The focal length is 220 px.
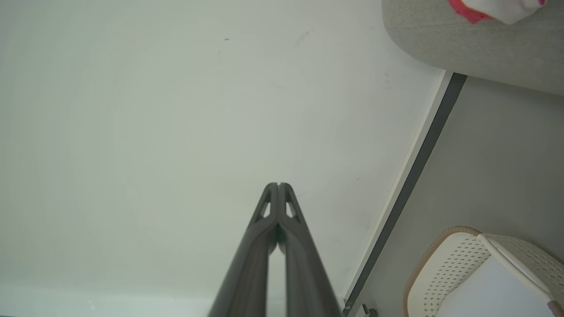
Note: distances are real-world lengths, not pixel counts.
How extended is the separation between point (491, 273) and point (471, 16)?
1.526 feet

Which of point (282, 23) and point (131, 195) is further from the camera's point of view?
point (131, 195)

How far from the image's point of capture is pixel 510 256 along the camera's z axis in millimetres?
281

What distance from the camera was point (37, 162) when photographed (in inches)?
22.90

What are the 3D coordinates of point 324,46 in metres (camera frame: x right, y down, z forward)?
(0.100, -0.292, 0.479)

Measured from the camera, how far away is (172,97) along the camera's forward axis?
52.2 cm

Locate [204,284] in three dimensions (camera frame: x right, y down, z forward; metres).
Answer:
(-0.324, 0.467, 0.914)

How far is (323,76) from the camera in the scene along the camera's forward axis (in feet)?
1.679

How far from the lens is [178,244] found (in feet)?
2.568

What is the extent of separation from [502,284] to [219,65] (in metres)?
0.716

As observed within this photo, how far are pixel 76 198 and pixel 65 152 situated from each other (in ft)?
0.537

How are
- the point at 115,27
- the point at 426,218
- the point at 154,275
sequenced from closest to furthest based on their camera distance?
1. the point at 115,27
2. the point at 426,218
3. the point at 154,275

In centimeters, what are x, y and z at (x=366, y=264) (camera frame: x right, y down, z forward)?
(35.9, 36.8, 87.8)

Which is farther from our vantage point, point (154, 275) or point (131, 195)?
point (154, 275)

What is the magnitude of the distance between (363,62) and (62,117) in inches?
30.02

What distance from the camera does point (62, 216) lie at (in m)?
0.686

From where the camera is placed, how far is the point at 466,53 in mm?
224

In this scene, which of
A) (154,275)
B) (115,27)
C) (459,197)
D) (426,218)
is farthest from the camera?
(154,275)

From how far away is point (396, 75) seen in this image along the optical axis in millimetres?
518

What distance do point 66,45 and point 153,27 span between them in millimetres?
206

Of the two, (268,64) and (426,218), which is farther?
(426,218)

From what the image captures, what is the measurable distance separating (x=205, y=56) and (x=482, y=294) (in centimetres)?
76.2

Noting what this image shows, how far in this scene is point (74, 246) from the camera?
2.491 feet
